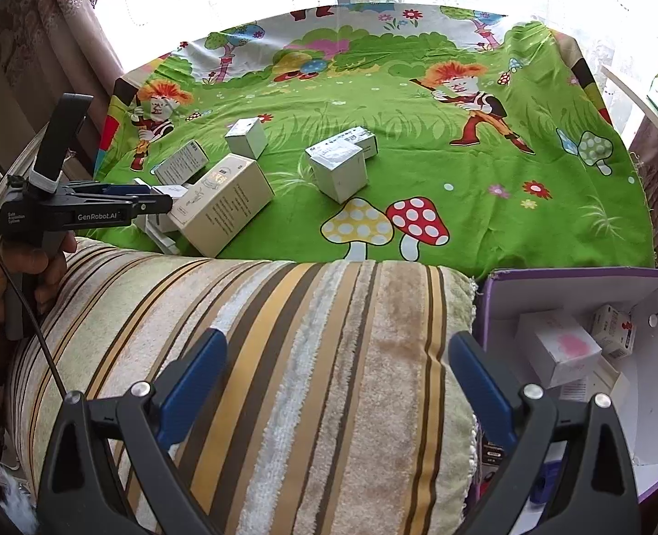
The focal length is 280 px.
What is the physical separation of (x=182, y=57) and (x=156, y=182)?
424 millimetres

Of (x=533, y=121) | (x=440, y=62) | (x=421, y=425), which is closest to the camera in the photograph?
(x=421, y=425)

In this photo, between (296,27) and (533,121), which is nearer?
(533,121)

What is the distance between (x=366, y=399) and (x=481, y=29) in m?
0.697

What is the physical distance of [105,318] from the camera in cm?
14.4

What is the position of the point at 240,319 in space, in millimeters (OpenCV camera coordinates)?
(-45, 27, 136)

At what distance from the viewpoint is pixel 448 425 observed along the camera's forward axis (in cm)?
10.8

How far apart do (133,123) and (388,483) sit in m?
0.650

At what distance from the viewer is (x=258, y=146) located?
33.3 centimetres

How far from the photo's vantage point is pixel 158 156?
40.4cm

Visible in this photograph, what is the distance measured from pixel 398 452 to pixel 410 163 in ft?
0.906

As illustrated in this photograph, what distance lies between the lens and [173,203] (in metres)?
0.249

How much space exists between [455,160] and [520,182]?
3.14 inches

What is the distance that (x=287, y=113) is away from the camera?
395mm

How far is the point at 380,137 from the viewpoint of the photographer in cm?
31.7

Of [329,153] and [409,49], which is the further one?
[409,49]

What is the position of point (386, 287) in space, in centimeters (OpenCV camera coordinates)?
(3.2, 1.1, 15.6)

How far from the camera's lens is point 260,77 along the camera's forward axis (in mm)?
495

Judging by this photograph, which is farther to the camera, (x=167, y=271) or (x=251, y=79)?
(x=251, y=79)

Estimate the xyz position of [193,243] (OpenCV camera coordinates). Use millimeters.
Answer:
(-123, -20, 235)

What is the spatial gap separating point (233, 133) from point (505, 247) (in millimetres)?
326

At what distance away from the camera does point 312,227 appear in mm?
263

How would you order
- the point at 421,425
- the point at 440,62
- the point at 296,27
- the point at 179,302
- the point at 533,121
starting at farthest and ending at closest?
the point at 296,27 → the point at 440,62 → the point at 533,121 → the point at 179,302 → the point at 421,425
